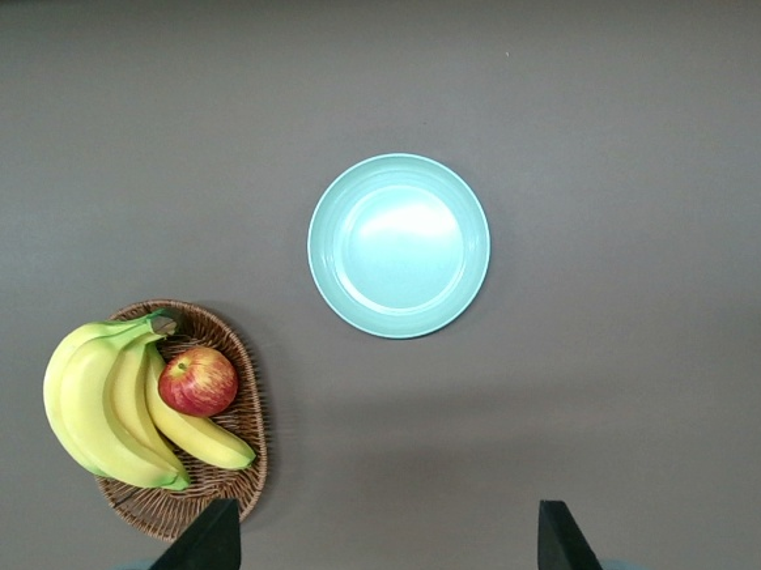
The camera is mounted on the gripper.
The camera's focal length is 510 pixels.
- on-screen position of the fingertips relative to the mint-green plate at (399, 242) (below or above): below
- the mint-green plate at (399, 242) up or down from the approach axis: up
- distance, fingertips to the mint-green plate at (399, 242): 0.425 metres
